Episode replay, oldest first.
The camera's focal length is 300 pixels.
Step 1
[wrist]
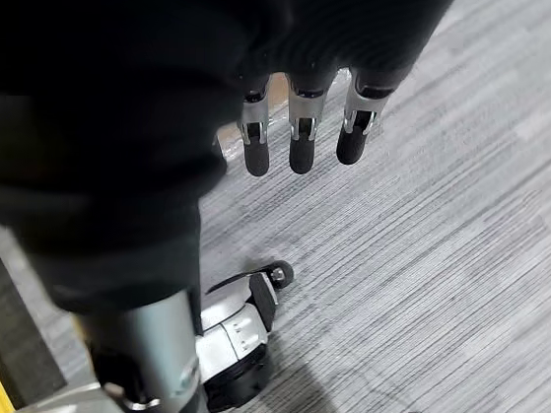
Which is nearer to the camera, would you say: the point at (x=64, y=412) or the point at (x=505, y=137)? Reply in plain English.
Of the two, the point at (x=64, y=412) and the point at (x=505, y=137), the one nearest the camera is the point at (x=64, y=412).
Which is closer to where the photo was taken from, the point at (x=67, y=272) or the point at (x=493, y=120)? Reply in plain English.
Between the point at (x=67, y=272) and the point at (x=493, y=120), the one that comes first in depth is the point at (x=67, y=272).
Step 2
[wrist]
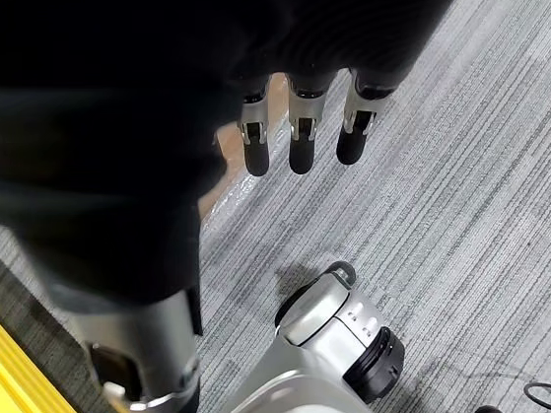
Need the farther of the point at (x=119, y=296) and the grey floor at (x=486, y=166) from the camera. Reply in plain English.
Between the grey floor at (x=486, y=166) and the point at (x=119, y=296), the one that lies farther from the camera is the grey floor at (x=486, y=166).
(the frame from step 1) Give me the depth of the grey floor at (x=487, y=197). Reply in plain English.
The camera's distance to the grey floor at (x=487, y=197) comes out to 60.6 cm.
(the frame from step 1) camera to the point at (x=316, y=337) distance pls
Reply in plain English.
Along the camera's viewing axis, the point at (x=316, y=337) is 58.6 cm out.
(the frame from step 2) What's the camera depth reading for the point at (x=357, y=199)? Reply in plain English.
The point at (x=357, y=199) is at a depth of 58.7 cm.
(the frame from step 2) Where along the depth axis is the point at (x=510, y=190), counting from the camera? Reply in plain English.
The point at (x=510, y=190) sits 56.3 cm from the camera.
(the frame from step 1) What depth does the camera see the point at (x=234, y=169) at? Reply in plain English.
Along the camera's viewing axis, the point at (x=234, y=169) is 63.8 cm out.
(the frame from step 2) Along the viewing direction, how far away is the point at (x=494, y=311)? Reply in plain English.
The point at (x=494, y=311) appears at a camera distance of 53.6 cm.
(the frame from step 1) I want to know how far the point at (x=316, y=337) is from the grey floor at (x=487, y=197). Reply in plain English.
The real-world distance between the point at (x=316, y=337) and the grey floor at (x=487, y=197) is approximately 45.5 cm.
